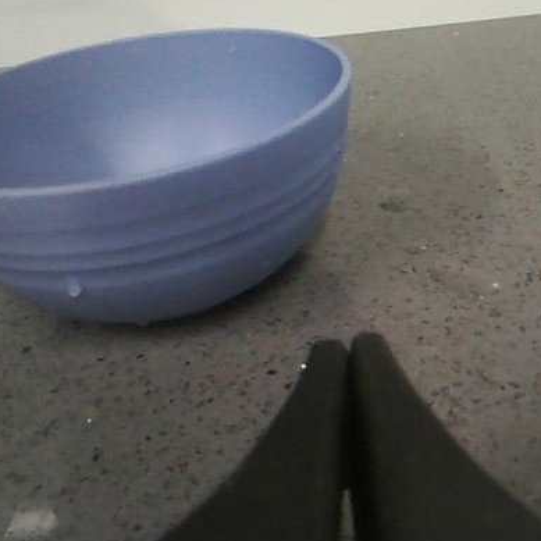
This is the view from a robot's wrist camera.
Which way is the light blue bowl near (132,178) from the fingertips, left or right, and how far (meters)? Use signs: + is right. -0.055
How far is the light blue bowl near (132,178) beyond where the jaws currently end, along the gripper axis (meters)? 0.064
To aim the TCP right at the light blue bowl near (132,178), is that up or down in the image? up
